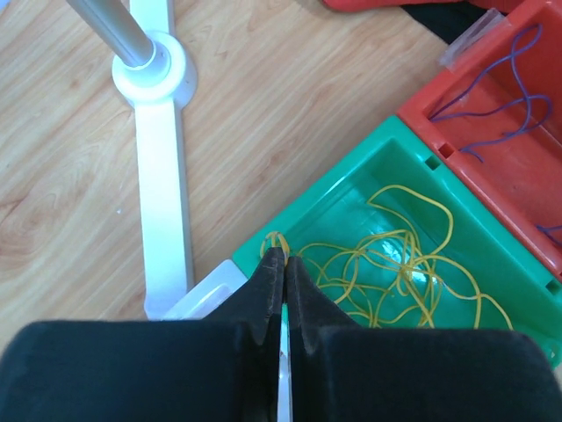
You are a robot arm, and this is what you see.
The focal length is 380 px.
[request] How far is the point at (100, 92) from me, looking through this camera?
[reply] I'd estimate 30.7 cm.
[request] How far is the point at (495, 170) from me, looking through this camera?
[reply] I'd estimate 27.5 cm.
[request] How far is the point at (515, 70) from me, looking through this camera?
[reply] I'd estimate 24.7 cm.
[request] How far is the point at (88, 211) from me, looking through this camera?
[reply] I'd estimate 29.4 cm.
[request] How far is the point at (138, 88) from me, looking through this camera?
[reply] I'd estimate 27.4 cm.
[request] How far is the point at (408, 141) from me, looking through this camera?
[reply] I'd estimate 20.7 cm.
